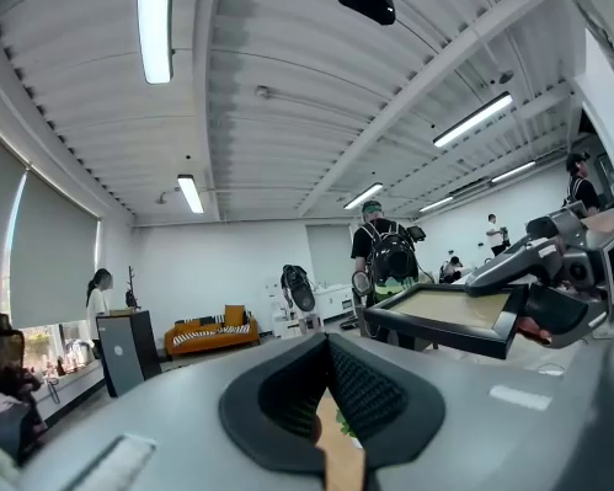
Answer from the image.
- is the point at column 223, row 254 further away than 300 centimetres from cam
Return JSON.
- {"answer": true}
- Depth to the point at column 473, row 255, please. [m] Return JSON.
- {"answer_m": 4.606}
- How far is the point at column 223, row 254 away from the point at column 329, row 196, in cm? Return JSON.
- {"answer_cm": 260.6}
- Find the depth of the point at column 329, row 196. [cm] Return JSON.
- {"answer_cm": 392.2}
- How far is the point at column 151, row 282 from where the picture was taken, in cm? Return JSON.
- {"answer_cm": 318.4}
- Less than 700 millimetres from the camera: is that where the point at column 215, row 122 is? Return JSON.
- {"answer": false}
